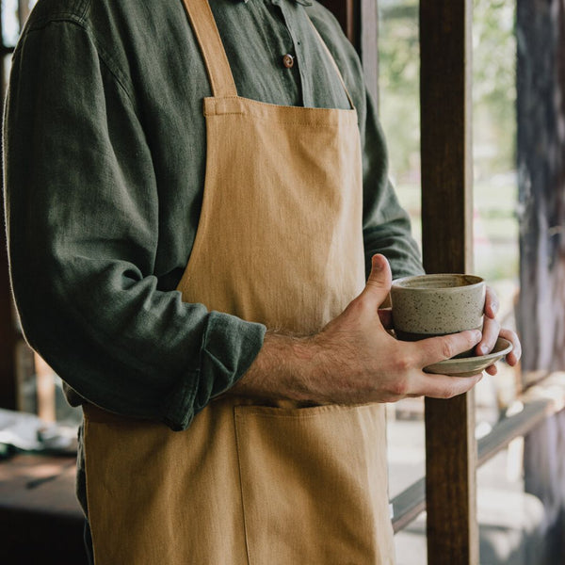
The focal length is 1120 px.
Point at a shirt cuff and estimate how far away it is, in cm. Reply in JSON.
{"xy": [215, 366], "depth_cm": 98.0}
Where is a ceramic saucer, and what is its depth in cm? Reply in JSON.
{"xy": [471, 362], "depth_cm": 103.4}
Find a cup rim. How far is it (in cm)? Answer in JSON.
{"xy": [415, 278], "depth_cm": 109.6}
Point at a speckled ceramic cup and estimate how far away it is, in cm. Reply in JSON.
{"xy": [437, 305], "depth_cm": 103.2}
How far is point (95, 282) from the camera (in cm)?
96.8
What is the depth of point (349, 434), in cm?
112.1
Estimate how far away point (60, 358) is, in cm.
98.7
